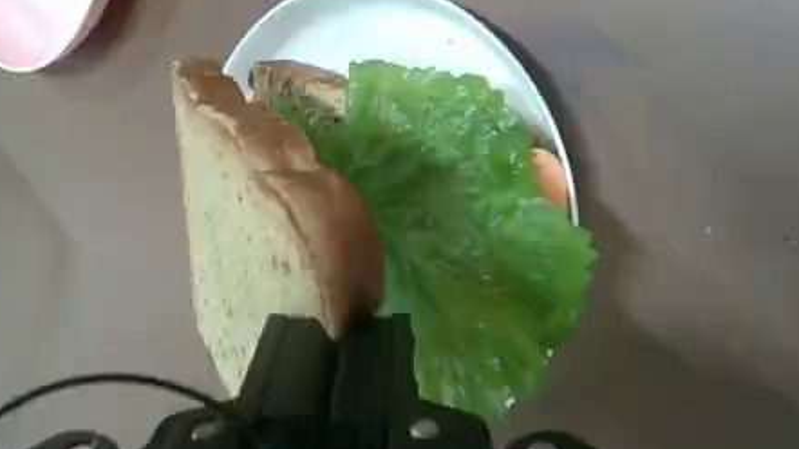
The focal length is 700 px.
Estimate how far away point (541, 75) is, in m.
0.252
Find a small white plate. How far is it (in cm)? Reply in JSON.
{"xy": [335, 24], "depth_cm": 29.2}
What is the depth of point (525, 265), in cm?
21.5
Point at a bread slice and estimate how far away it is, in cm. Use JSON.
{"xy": [282, 234], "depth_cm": 15.0}
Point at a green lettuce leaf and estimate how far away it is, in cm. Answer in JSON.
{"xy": [488, 261], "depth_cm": 22.0}
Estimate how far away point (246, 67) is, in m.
0.312
